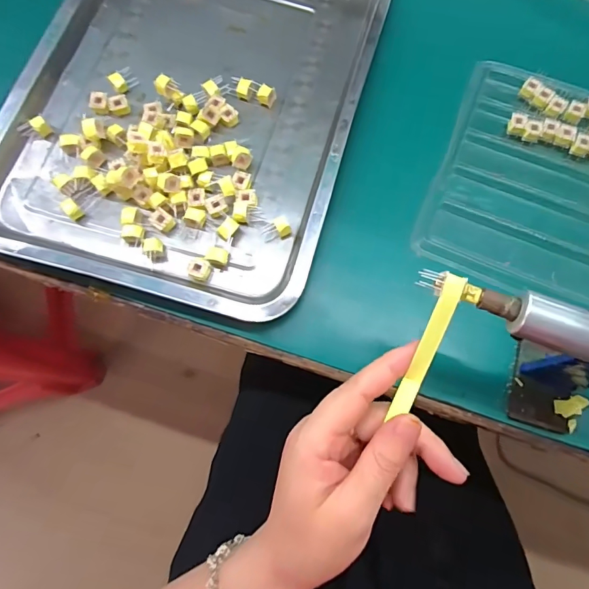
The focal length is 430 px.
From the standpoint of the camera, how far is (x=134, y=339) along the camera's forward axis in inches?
40.63

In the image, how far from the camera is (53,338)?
0.957 metres

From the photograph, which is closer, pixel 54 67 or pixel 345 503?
pixel 345 503

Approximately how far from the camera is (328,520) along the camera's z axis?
0.224 metres

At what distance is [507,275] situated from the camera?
0.344 m

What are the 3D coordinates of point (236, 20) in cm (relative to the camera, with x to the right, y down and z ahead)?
(-5.7, -27.6, 41.0)

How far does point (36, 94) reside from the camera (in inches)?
15.07

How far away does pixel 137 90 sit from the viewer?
390 mm

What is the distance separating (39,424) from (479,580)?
0.933 metres

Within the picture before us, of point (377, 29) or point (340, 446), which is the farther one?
point (377, 29)

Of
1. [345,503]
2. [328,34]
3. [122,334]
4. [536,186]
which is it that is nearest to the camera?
[345,503]

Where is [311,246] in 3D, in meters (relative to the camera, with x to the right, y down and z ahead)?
(0.014, -0.039, 0.335)

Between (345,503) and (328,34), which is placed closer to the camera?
(345,503)

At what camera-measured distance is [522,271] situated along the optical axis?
343 millimetres

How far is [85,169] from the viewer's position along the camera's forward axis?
14.07 inches

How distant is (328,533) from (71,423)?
974 mm

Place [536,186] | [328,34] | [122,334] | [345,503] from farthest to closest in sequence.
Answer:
[122,334] → [328,34] → [536,186] → [345,503]

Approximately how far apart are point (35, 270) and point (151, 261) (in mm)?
94

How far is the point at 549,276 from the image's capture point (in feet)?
1.108

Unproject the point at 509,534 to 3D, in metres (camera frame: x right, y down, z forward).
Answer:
(0.248, 0.272, 0.510)

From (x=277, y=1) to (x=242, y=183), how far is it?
8.37 inches

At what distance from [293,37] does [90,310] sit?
30.53 inches

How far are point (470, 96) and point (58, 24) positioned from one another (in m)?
0.386
